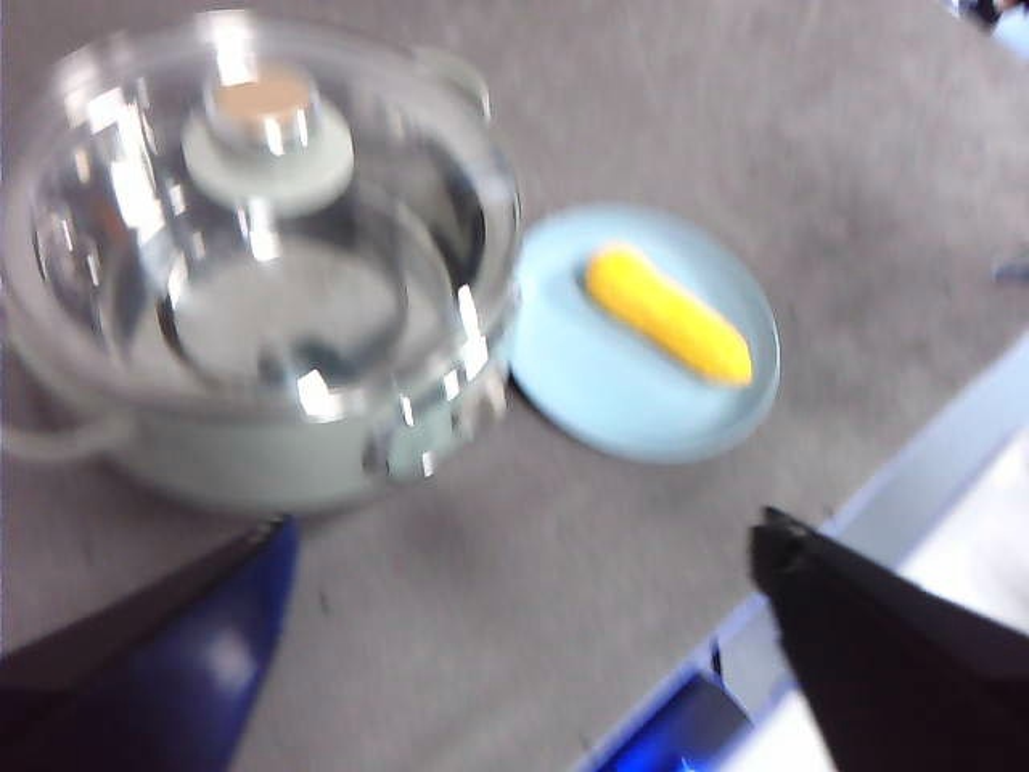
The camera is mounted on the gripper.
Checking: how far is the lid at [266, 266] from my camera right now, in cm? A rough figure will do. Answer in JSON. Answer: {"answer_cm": 45}
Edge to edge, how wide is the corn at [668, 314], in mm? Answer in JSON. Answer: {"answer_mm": 42}
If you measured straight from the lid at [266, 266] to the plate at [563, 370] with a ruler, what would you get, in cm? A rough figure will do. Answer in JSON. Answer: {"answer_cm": 20}
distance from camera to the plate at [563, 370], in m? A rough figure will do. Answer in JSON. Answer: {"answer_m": 0.48}
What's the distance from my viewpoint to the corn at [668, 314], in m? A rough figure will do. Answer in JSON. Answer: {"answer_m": 0.48}
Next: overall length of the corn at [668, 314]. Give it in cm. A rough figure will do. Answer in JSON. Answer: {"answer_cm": 13}
